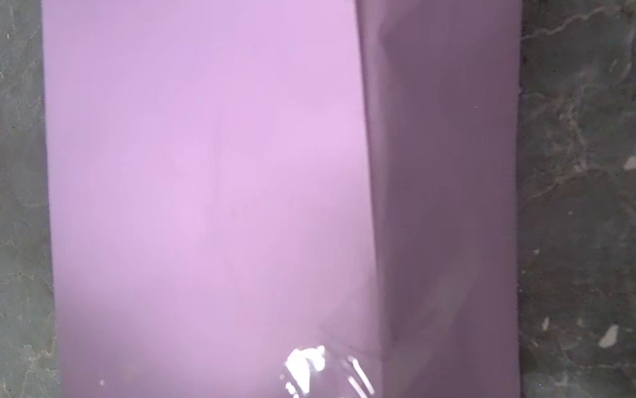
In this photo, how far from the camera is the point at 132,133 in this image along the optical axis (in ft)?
0.377

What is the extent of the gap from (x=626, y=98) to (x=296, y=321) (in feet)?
0.336

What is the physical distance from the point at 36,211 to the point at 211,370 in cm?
35.5

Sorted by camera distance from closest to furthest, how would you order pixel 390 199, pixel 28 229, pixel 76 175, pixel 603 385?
pixel 390 199 → pixel 603 385 → pixel 76 175 → pixel 28 229

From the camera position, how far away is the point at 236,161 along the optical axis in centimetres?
9.0

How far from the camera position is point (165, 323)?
0.346ft

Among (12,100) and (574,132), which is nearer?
(574,132)

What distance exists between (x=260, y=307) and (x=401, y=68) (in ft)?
0.160

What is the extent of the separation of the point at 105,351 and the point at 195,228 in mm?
52

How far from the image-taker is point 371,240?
0.232 feet

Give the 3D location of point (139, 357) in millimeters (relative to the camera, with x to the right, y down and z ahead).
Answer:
(-43, 38, 112)

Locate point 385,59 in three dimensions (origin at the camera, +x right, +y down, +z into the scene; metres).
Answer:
(0.012, -0.021, 0.074)

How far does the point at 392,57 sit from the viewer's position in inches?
2.94

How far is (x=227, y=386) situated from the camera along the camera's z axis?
3.51 inches

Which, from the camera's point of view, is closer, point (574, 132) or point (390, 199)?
point (390, 199)

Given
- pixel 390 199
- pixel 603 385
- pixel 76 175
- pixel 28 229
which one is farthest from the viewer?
pixel 28 229

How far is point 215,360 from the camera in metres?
0.092

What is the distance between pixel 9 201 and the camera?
1.410 feet

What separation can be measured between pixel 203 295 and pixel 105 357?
0.047 metres

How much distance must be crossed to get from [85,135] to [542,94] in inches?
4.98

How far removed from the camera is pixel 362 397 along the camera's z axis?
0.070m

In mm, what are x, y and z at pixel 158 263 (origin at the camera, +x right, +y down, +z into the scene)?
(-36, 15, 108)

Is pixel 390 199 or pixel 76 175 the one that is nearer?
pixel 390 199
